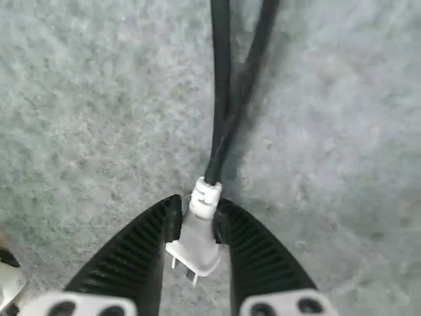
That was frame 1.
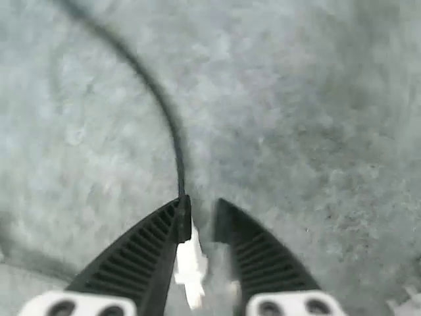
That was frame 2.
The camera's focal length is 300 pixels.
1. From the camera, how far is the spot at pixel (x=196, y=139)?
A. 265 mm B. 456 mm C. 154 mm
C.
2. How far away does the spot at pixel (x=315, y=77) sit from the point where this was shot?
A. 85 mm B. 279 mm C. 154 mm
C.
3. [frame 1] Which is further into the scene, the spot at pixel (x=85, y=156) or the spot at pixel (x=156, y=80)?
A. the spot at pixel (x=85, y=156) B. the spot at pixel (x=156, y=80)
A.
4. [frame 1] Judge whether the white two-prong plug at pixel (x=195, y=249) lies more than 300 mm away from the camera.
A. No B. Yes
A.
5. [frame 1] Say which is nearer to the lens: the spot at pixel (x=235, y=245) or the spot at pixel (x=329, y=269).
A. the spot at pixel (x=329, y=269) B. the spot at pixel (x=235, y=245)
B.
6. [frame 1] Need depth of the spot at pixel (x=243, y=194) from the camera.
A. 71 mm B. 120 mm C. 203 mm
B.
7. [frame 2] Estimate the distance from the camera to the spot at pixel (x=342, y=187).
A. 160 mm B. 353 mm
A.
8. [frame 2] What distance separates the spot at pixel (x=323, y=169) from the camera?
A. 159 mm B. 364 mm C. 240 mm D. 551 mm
A.
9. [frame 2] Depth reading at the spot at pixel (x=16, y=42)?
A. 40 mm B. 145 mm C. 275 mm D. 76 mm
B.
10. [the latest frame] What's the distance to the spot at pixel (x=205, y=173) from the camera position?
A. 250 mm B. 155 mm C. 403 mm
B.
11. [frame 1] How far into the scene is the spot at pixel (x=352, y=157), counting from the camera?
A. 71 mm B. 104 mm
B.
